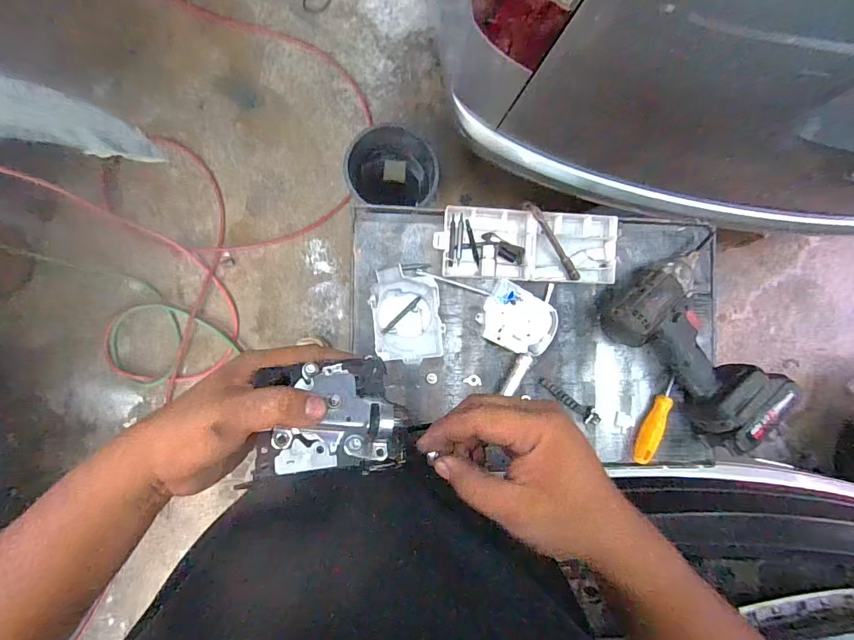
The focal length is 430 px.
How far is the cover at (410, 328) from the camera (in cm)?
51.4
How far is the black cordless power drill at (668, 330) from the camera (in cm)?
52.3
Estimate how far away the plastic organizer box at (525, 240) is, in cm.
53.3
